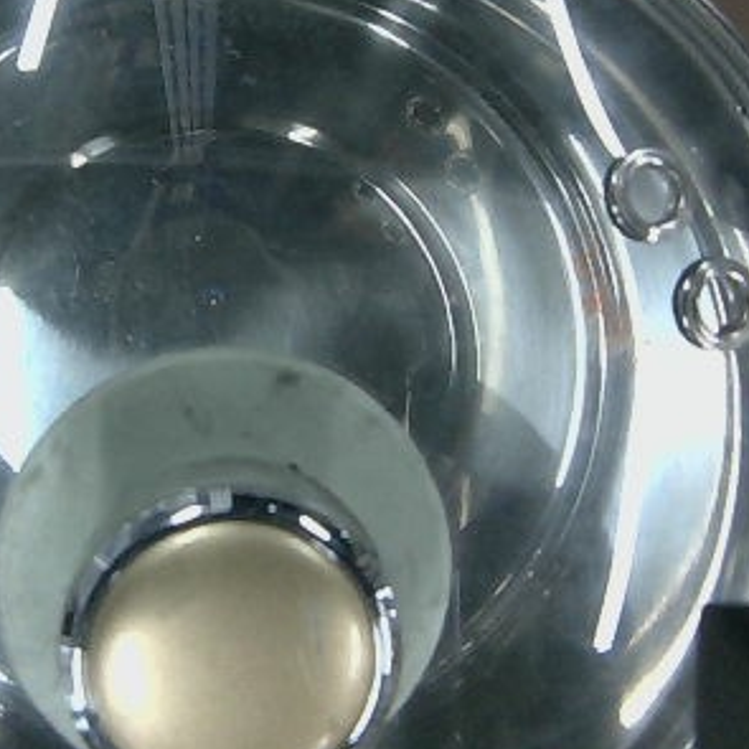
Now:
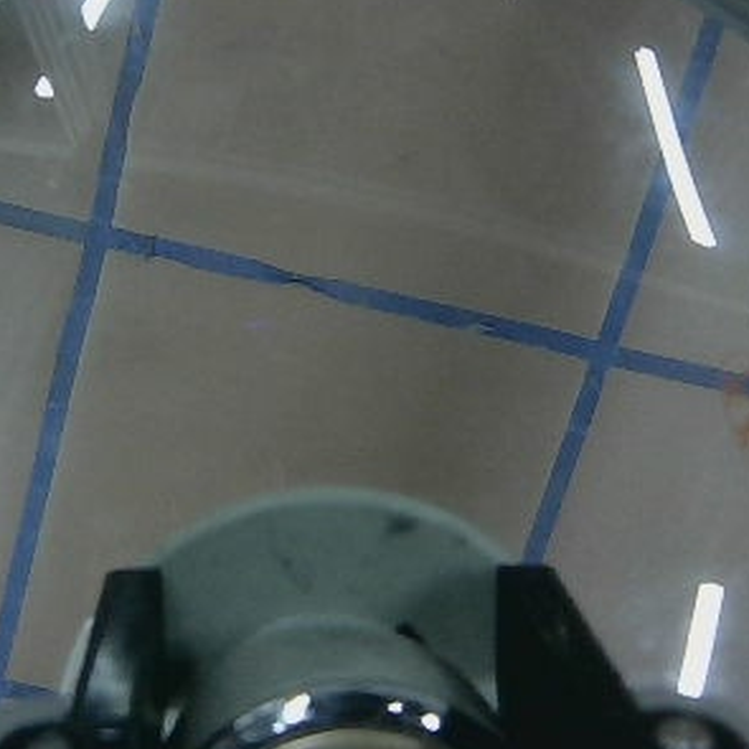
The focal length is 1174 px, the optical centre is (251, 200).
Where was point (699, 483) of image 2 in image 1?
out of view
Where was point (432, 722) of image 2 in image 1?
moved
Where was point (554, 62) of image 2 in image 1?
out of view
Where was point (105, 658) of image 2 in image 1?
on the gripper
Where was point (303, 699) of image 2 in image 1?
moved
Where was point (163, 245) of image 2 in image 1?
out of view
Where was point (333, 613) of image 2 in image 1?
moved
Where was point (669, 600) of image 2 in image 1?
out of view
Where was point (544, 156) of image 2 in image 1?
out of view
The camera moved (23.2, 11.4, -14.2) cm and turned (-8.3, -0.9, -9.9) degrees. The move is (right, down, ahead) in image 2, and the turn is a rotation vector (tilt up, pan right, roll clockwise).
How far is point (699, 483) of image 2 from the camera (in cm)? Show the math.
Match in image 1: out of view, so can't triangulate
Depth: about 51.5 cm
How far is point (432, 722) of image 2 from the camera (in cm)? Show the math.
Match in image 1: it moved, so can't triangulate
Depth: about 12.4 cm
